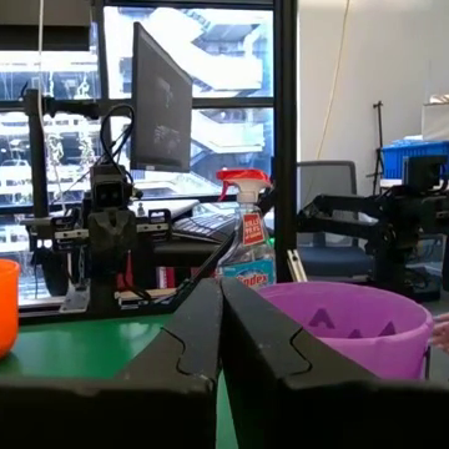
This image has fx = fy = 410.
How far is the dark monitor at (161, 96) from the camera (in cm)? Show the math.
Actual size ≈ 34.7 cm
Edge pixels: (160, 170), (163, 50)
Apparent size = sqrt((163 - 160)^2 + (170 - 50)^2) = 120 px
Distance from the camera = focal length * actual size / apparent size = 410 * 34.7 / 120 = 118.6 cm
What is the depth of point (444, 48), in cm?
344.5
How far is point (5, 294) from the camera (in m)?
0.58
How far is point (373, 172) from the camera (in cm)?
348.5
